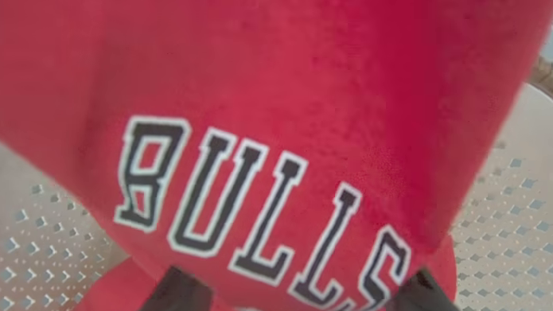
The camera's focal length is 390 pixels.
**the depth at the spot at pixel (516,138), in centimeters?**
17.7 cm.

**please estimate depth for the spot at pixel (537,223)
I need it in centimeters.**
18.2 cm.

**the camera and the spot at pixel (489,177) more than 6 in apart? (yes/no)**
Yes.

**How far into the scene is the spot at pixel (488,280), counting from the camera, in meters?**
0.216 m.

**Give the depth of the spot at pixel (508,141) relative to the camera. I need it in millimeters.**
182 mm.

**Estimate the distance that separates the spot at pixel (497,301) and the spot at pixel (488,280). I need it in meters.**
0.012 m.

